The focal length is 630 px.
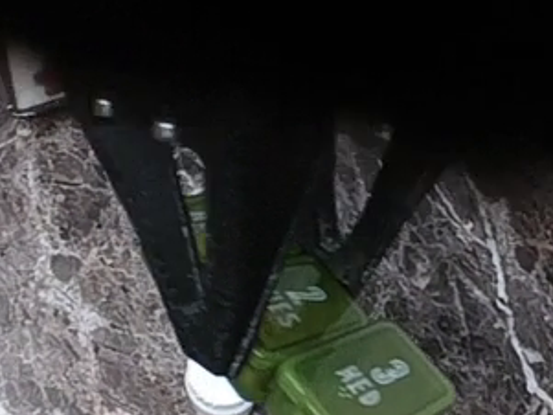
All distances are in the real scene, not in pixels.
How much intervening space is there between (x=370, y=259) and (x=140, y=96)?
0.254 feet

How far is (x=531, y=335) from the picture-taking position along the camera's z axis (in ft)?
1.064

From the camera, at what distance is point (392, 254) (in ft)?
1.114

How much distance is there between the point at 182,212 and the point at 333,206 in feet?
0.172

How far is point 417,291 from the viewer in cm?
33.2

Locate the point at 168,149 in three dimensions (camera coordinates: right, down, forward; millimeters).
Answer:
(-23, -12, 131)

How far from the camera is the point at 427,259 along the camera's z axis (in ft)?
1.115

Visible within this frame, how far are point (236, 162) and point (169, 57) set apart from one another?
0.070 feet

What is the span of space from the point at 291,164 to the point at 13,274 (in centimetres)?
26.4

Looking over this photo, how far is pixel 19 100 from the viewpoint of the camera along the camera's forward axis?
1.127ft

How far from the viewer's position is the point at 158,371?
0.995ft

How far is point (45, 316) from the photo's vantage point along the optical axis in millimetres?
310

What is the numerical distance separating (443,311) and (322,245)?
7.08 inches

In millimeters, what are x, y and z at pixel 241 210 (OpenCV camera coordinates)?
(-6, 0, 103)

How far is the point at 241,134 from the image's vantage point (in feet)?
0.299

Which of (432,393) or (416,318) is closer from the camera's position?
(432,393)

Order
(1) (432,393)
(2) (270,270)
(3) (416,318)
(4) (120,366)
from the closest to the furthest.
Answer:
(2) (270,270)
(1) (432,393)
(4) (120,366)
(3) (416,318)

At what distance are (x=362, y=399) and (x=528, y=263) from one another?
24.8 cm

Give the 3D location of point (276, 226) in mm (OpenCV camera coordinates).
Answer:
(0, 3, 110)

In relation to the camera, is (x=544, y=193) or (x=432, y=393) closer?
(x=432, y=393)

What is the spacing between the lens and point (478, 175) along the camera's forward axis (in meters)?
0.366

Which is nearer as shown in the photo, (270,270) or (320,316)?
(270,270)

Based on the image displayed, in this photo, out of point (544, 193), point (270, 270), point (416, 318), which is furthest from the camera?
point (544, 193)
